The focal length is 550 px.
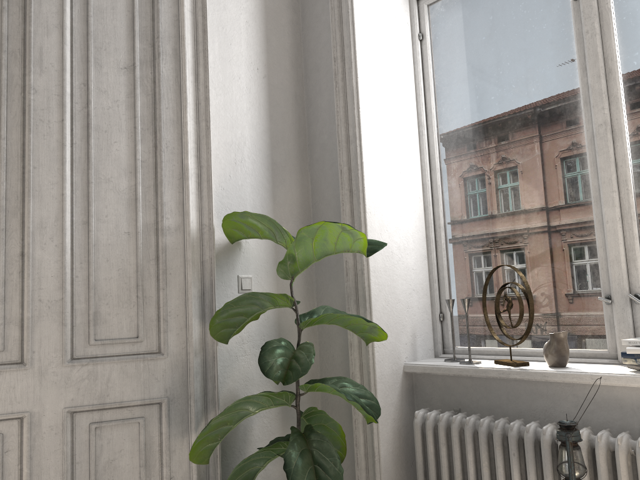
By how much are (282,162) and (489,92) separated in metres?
1.06

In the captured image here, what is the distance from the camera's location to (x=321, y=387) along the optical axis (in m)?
2.10

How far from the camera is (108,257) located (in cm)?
221

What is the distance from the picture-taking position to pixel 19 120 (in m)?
2.15

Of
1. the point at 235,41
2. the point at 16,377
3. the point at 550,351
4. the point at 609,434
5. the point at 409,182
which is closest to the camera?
the point at 609,434

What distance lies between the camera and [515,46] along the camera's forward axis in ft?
8.51

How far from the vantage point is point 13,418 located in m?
2.03

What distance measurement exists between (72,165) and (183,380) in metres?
0.97

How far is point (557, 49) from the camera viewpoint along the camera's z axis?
96.6 inches

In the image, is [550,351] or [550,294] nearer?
[550,351]

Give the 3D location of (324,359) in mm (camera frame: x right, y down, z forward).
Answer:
(20, 558, 2705)

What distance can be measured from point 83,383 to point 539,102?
226 centimetres

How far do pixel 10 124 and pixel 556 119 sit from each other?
7.42ft

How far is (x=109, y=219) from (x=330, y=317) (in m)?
0.97

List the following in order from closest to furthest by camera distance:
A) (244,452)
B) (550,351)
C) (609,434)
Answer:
(609,434), (550,351), (244,452)

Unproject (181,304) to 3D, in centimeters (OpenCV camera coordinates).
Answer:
(-57, 25, 227)

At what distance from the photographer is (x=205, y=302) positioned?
2306 mm

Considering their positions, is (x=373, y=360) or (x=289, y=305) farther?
(x=373, y=360)

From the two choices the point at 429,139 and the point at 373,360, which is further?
the point at 429,139

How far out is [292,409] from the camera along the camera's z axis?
2585 millimetres

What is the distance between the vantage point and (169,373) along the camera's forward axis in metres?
2.22

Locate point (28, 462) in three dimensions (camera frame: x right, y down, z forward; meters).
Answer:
(-1.05, 0.79, 2.00)

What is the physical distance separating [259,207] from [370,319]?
2.39 feet
